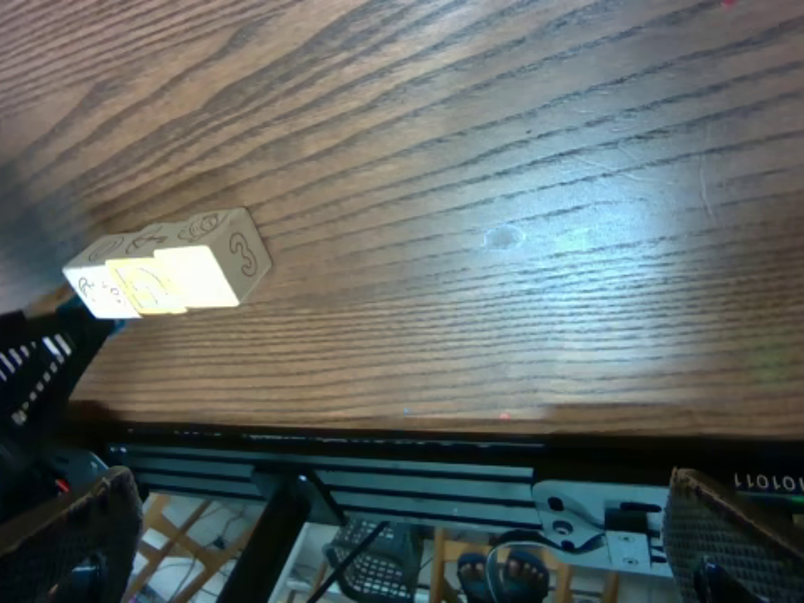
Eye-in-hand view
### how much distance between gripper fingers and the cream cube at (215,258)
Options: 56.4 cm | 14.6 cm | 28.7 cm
14.6 cm

